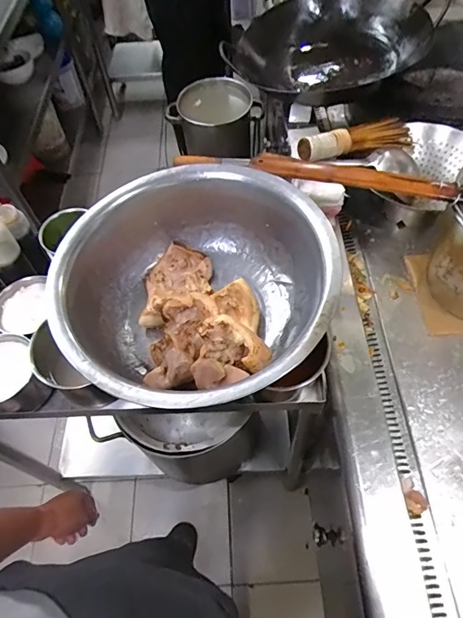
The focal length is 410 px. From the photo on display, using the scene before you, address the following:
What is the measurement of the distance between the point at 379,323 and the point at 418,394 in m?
0.142

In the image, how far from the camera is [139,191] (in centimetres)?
62.7

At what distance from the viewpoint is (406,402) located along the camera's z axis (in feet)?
2.363

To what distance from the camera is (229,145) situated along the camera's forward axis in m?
1.507

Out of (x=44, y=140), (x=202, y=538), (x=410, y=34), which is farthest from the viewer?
(x=44, y=140)

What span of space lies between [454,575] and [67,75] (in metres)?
2.126

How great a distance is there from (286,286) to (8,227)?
504 millimetres

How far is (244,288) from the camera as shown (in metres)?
0.612

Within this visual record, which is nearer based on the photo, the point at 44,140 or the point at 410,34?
the point at 410,34

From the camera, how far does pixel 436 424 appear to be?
2.308 feet

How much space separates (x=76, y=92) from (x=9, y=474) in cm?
168.0

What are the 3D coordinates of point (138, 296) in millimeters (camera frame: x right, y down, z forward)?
(-152, -21, 671)

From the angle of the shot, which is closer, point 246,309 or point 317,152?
point 246,309

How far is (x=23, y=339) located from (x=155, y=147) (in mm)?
1588

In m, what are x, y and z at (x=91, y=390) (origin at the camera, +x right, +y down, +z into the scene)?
(-0.236, 0.137, 0.695)

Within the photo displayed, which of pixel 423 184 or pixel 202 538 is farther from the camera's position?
pixel 202 538

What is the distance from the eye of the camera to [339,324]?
2.424 ft

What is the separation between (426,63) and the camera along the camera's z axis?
1098 mm

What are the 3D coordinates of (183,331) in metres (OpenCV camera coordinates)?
(-0.068, 0.031, 0.586)

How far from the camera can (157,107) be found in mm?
2311

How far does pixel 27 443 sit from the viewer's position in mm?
1373

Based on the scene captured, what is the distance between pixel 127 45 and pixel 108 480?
79.66 inches

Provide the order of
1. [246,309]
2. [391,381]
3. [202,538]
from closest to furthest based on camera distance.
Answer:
[246,309] < [391,381] < [202,538]
